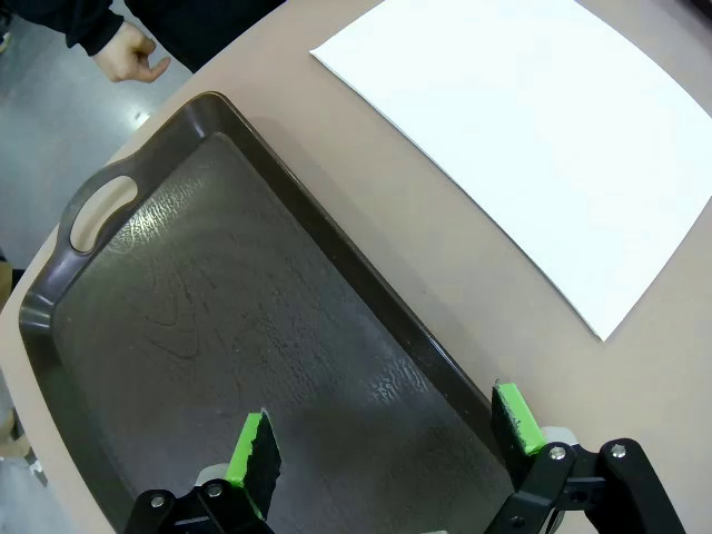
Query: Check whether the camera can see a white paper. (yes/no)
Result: yes
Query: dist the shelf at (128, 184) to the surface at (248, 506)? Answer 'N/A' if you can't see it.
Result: N/A
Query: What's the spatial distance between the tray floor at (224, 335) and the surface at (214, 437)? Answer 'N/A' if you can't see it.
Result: 0.07 m
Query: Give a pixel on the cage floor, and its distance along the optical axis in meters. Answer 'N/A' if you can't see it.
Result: N/A
